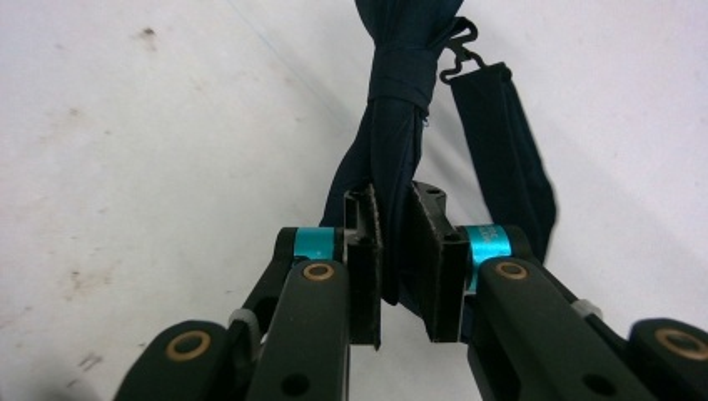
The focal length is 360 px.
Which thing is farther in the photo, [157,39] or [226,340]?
[157,39]

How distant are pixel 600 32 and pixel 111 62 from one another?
22.1 centimetres

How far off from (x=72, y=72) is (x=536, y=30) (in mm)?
213

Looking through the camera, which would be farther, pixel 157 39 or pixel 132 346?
pixel 157 39

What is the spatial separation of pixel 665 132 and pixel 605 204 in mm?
40

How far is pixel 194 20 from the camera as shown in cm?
17.0

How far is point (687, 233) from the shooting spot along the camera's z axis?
0.136 m

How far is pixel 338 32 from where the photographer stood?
0.164 meters

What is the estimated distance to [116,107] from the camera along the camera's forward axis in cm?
16.3

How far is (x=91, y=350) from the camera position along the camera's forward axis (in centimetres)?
14.0

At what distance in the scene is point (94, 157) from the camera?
0.519 feet

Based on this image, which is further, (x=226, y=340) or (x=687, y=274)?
(x=687, y=274)

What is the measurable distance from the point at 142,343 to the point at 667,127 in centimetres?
22.4

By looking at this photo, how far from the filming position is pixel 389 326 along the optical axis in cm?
13.5

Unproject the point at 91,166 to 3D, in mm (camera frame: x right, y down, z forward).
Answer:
(-115, -15, 157)

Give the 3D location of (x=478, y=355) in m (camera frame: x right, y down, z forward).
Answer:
(0.025, 0.031, 0.072)

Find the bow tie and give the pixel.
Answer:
(401, 92)

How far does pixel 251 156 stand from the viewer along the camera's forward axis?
15.4cm
